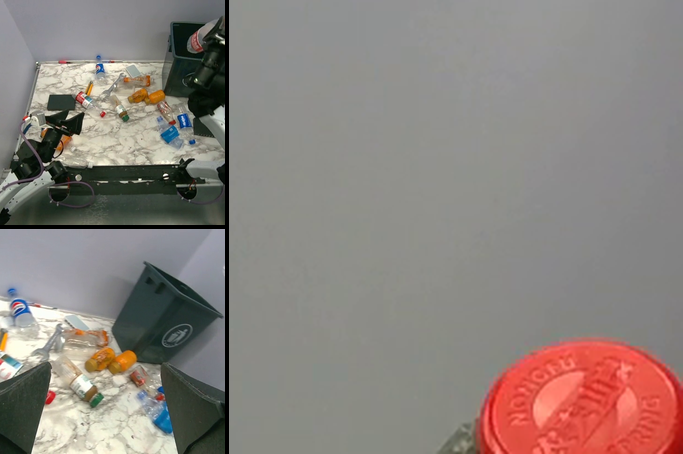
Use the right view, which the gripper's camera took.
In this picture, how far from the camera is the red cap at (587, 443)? approximately 113 millimeters
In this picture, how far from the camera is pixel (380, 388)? approximately 625 millimeters
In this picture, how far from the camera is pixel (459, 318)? approximately 634 millimeters
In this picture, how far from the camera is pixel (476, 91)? approximately 633 millimeters
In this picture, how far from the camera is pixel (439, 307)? approximately 632 millimeters
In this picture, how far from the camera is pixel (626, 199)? approximately 654 millimeters
